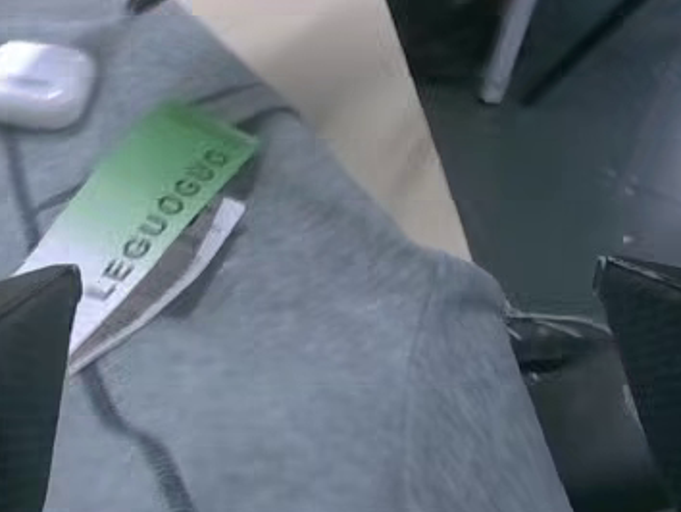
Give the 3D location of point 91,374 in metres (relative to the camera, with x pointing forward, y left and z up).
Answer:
(0.230, 0.078, -0.037)

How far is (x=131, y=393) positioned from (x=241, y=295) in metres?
0.049

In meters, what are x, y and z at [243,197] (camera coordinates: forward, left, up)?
(0.271, 0.035, 0.021)

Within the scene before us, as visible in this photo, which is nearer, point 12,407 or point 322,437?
point 12,407

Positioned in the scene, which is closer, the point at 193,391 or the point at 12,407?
the point at 12,407

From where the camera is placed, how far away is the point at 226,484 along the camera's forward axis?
0.213 m

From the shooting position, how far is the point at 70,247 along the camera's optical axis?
22.8 centimetres

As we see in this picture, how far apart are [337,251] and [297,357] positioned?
43 millimetres

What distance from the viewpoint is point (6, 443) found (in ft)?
0.238

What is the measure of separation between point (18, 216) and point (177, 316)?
81 millimetres

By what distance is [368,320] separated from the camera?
253 mm

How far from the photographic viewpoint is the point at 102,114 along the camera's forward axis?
322mm

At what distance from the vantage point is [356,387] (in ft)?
0.791

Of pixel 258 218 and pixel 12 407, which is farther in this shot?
pixel 258 218

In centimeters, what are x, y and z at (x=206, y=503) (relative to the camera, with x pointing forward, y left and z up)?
(20.8, 3.7, -6.9)

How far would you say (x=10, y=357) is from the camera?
2.94 inches

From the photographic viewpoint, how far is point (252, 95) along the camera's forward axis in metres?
0.316

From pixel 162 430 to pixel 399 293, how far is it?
0.090 metres

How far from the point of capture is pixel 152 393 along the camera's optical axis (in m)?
0.229

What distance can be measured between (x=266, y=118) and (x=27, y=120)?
0.334 ft

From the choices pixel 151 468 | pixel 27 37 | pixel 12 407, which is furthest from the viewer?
pixel 27 37

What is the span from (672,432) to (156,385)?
170 millimetres

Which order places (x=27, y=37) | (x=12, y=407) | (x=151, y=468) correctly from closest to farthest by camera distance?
(x=12, y=407) < (x=151, y=468) < (x=27, y=37)
